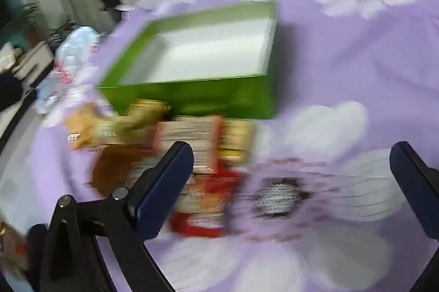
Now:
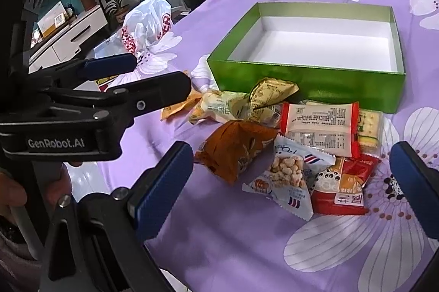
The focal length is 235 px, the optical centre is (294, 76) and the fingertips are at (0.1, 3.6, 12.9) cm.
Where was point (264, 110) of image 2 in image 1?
[138, 132]
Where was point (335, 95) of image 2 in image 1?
[208, 107]
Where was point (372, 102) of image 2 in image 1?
[245, 110]
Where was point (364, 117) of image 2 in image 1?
[235, 127]
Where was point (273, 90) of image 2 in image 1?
[144, 111]
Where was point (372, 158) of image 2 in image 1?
[235, 174]
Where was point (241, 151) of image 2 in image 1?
[113, 175]
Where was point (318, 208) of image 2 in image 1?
[181, 229]
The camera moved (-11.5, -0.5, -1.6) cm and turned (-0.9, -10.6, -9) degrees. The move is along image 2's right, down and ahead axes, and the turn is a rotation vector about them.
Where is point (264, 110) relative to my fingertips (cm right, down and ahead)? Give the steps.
In image 1: (138, 132)
Lens distortion: too large to triangulate
Depth by eye: about 27.7 cm
Right of the camera: about -3.7 cm
Down from the camera: about 4.1 cm
Offset = (right, down, depth) - fingertips = (-3.7, 4.1, 27.7) - (0.1, 3.6, 12.9) = (-3.8, 0.5, 14.8) cm
Is that point where the fingertips would close? no
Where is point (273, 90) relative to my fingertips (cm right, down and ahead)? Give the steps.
In image 1: (144, 111)
Lens distortion: too large to triangulate
Depth by eye: about 28.8 cm
Right of the camera = (x - centre x) * depth / focal length = (273 - 294) * 28.8 / 235 = -2.6 cm
Down from the camera = (y - centre y) * depth / focal length = (90 - 76) * 28.8 / 235 = 1.7 cm
Offset = (right, down, depth) - fingertips = (-2.6, 1.7, 28.8) - (0.1, 3.6, 12.9) = (-2.7, -1.9, 15.9) cm
Is that point where the fingertips would close? no
